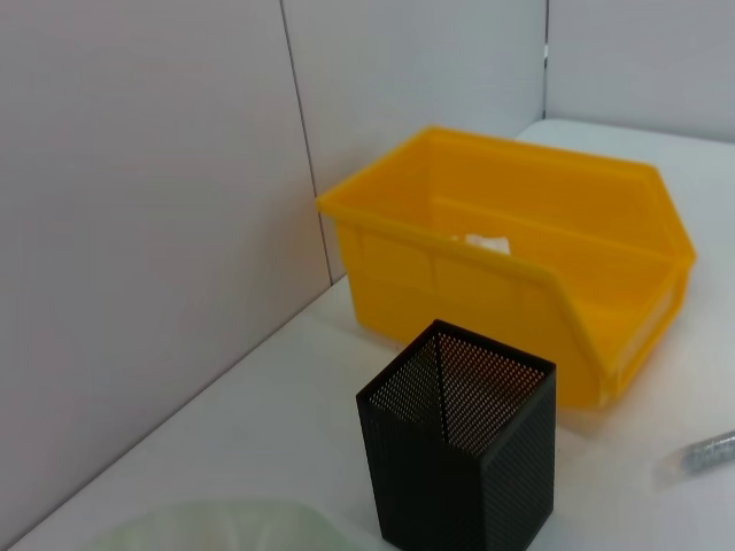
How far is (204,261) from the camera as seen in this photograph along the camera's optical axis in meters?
0.485

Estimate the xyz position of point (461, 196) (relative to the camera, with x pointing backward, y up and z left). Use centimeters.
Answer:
(-55.8, 6.5, -8.1)

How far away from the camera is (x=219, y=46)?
445mm

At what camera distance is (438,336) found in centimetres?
37.9

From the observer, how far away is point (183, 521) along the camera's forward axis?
38.3 cm

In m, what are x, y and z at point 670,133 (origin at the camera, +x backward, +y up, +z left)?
(-0.754, 0.155, -0.331)

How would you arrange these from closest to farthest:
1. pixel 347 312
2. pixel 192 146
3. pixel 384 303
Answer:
pixel 192 146, pixel 384 303, pixel 347 312

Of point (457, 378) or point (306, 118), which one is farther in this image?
point (306, 118)

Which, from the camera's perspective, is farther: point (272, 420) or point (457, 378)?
point (272, 420)

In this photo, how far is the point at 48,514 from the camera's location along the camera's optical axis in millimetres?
444

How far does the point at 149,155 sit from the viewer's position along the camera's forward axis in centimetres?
42.7

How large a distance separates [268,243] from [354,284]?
73 millimetres

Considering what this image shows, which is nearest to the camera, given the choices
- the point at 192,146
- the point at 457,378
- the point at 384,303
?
the point at 457,378

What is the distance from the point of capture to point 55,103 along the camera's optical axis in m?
0.373

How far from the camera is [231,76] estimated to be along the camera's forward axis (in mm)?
458

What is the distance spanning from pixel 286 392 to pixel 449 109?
32.8 centimetres

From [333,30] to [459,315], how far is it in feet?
0.765

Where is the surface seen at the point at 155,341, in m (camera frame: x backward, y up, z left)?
(-0.470, -0.042, 0.136)

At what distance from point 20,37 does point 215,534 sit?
27.5cm

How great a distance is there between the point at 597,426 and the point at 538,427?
124mm

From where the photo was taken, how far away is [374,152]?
1.971 ft

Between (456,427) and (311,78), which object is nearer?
(456,427)

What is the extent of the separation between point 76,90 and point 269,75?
0.143 m
